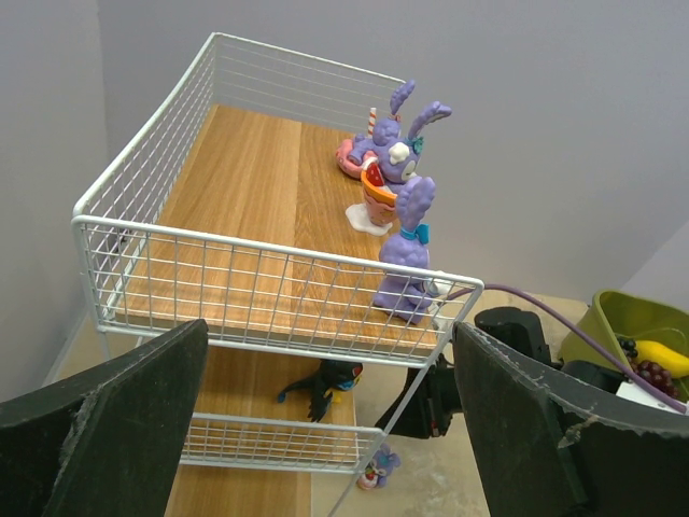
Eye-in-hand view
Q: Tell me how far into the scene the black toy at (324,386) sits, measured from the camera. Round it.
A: Roughly 0.38 m.
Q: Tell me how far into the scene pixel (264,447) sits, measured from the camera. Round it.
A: Roughly 0.36 m.
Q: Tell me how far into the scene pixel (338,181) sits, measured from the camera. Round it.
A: Roughly 0.38 m.
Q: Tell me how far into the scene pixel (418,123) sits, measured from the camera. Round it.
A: Roughly 0.29 m.
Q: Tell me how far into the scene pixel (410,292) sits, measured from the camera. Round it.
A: Roughly 0.26 m.
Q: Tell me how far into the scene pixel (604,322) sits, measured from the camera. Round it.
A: Roughly 0.77 m.
